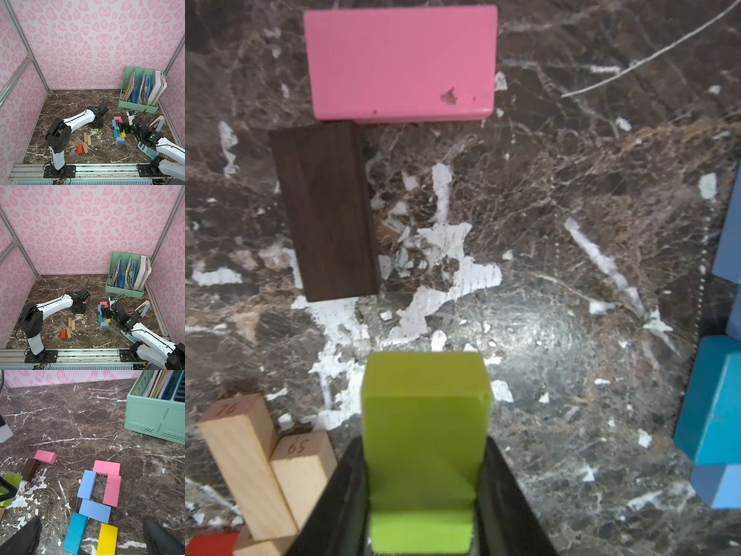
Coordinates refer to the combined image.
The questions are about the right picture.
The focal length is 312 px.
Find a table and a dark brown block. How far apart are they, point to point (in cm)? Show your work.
Table: pixel (589, 201), depth ≈ 12.9 cm
Dark brown block: pixel (324, 213), depth ≈ 11.3 cm
Gap in the image plane ≈ 10.5 cm
Depth gap = 12.9 − 11.3 = 1.6 cm
Straight-line distance = √(gap in the image plane² + depth gap²) = √(10.5² + 1.6²) = 10.6 cm
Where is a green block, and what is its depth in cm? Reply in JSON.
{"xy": [423, 409], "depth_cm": 7.2}
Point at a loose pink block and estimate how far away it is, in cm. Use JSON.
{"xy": [402, 62], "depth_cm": 10.0}
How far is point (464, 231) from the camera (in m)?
0.131
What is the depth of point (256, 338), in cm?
14.5
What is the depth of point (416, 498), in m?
0.082
